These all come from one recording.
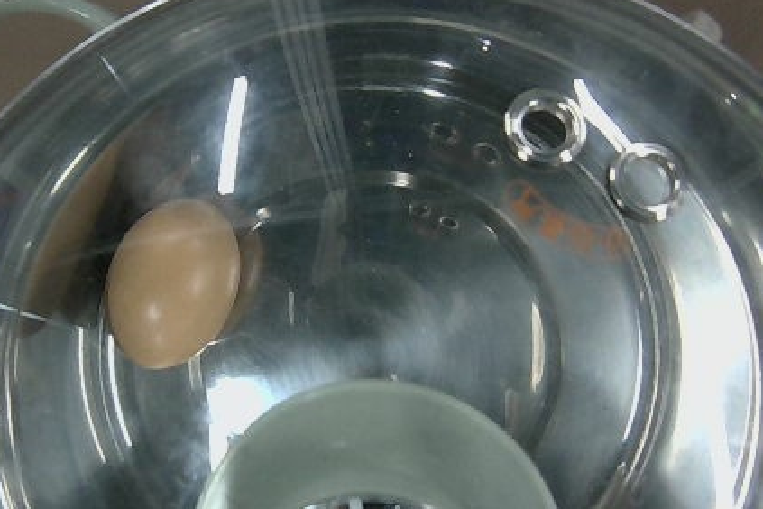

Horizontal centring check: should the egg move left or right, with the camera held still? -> right
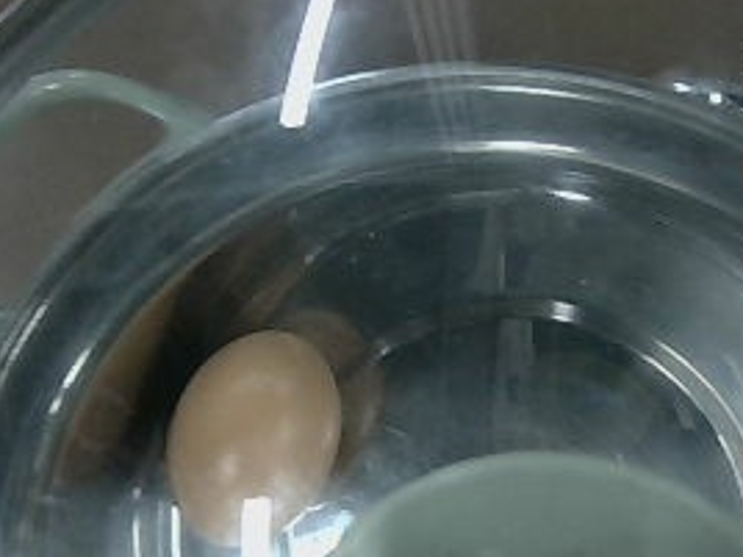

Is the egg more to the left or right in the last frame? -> left
